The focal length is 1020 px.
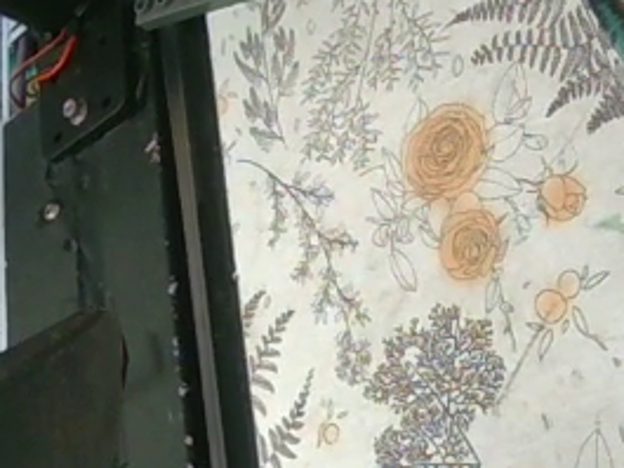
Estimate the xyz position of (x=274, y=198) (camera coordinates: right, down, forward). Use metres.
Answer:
(-0.015, -0.016, 0.448)

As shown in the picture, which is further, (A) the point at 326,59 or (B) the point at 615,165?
(A) the point at 326,59

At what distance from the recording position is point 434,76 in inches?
16.00

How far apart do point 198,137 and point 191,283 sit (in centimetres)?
7.4

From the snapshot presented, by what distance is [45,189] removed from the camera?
56.2cm

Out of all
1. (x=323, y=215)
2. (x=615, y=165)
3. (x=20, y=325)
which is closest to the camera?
(x=615, y=165)

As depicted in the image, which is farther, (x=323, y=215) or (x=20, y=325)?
(x=20, y=325)

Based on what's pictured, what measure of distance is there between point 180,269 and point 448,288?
152mm

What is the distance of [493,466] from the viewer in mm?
343

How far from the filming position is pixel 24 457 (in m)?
0.117

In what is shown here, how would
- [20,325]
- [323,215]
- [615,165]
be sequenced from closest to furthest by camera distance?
[615,165] < [323,215] < [20,325]

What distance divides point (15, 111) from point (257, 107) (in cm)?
19.9

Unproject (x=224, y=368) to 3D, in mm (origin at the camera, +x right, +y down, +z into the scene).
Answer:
(-36, 57, 445)

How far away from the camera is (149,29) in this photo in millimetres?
538

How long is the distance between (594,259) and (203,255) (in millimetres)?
199

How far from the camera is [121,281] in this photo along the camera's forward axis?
501 mm

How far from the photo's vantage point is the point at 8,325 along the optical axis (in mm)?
550

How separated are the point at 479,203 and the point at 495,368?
0.205 feet

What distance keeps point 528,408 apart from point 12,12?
1.204 feet

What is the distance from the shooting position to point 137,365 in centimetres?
47.7

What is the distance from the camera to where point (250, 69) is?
0.483 m

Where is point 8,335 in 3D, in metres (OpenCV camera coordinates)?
(-0.155, 0.052, 0.547)
